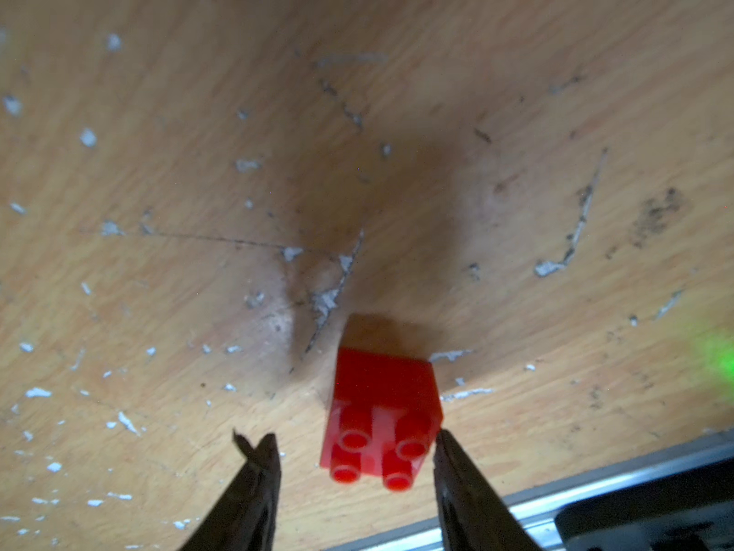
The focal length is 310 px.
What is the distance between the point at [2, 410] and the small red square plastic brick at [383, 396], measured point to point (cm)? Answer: About 15.0 cm.
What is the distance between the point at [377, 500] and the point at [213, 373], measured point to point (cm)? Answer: About 9.3 cm.
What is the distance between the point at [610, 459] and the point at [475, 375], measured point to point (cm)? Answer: About 7.2 cm.
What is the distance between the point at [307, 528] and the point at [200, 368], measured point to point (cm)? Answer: About 10.6 cm.
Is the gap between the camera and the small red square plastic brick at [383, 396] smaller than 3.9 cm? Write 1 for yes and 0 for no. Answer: 0
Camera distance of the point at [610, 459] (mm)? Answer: Somewhere near 125 mm.
